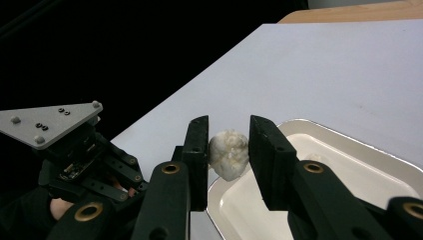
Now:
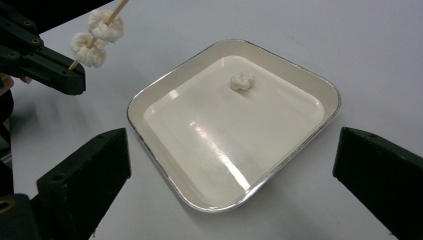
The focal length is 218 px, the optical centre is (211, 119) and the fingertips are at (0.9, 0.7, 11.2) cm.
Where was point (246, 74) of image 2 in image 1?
[314, 157]
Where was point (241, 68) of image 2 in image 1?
[309, 148]
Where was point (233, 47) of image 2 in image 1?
[297, 126]
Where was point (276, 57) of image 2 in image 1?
[345, 137]
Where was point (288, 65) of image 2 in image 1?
[361, 146]
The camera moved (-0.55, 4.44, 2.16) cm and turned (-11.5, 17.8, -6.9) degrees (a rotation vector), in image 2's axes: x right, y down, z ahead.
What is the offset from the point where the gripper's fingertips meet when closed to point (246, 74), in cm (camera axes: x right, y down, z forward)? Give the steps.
Match in image 1: (314, 157)
Lens distortion: small
Without the rotation = (314, 157) rotated by (11.5, -17.8, 6.9) degrees = (236, 118)
Shift in y = 118 - 74 = 44 px
Pixels from centre = 118 - 119 = -1 px
Depth = (focal length · move down - pixels from centre · move ahead) / shift = (218 · 4.44 - (-1) · 2.16) / 44 = (967.92 - (-2.16)) / 44 = 970.08 / 44 = 22.0 cm
Right of the camera = (x - centre x) · depth / focal length = (246 - 211) · 22.0 / 218 = 3.5 cm
Down from the camera = (y - centre y) · depth / focal length = (74 - 119) · 22.0 / 218 = -4.5 cm
Offset = (right, down, depth) - fingertips = (3.5, -4.5, 22.0) - (0.9, 0.7, 11.2) = (2.6, -5.2, 10.8) cm
Would the fingertips close on that exact spot? no
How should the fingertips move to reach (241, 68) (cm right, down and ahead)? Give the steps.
Match in image 1: (309, 148)
Lens distortion: small
Without the rotation = (309, 148) rotated by (11.5, -17.8, 6.9) degrees = (234, 110)
Shift in y = 110 - 68 = 42 px
Pixels from centre = 110 - 119 = -9 px
Depth = (focal length · move down - pixels from centre · move ahead) / shift = (218 · 4.44 - (-9) · 2.16) / 42 = (967.92 - (-19.44)) / 42 = 987.36 / 42 = 23.5 cm
Right of the camera = (x - centre x) · depth / focal length = (241 - 211) · 23.5 / 218 = 3.2 cm
Down from the camera = (y - centre y) · depth / focal length = (68 - 119) · 23.5 / 218 = -5.5 cm
Offset = (right, down, depth) - fingertips = (3.2, -5.5, 23.5) - (0.9, 0.7, 11.2) = (2.3, -6.2, 12.3) cm
Would the fingertips close on that exact spot? no
